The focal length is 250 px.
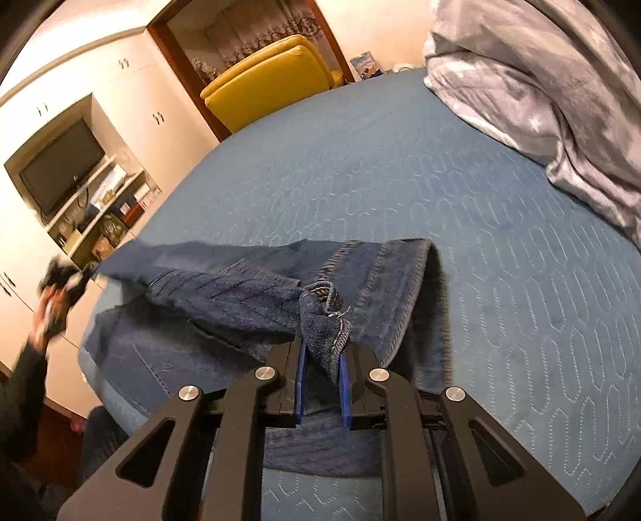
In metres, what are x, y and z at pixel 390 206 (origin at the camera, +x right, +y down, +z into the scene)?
(0.090, -0.078, 0.319)

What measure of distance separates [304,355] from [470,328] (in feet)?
0.52

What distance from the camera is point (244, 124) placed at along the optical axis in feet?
4.99

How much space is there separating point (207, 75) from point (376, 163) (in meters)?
3.66

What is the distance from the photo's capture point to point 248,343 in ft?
0.61

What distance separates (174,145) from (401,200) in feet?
8.04

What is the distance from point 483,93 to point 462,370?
46.6cm

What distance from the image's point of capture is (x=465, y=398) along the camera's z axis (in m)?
0.06

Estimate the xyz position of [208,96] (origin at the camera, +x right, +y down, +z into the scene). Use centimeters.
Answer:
(-79.9, -116.6, 129.0)

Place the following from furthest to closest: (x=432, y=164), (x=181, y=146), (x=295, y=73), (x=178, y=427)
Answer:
(x=181, y=146) → (x=295, y=73) → (x=432, y=164) → (x=178, y=427)

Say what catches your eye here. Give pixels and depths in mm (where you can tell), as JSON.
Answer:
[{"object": "blue jeans", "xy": [224, 305], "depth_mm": 196}, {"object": "blue quilted bed", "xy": [401, 180], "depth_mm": 348}, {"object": "TV", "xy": [64, 168]}, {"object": "yellow chair", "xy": [269, 84], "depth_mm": 1227}, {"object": "grey star-print duvet", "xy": [541, 88]}]

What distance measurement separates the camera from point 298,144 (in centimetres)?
64.9

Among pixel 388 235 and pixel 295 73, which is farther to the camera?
pixel 295 73

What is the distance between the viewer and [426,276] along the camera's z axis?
8.90 inches

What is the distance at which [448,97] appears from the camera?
0.47 meters

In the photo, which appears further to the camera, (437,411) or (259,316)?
(259,316)

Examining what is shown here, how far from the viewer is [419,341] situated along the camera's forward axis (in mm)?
187

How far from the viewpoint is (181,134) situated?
1932 millimetres
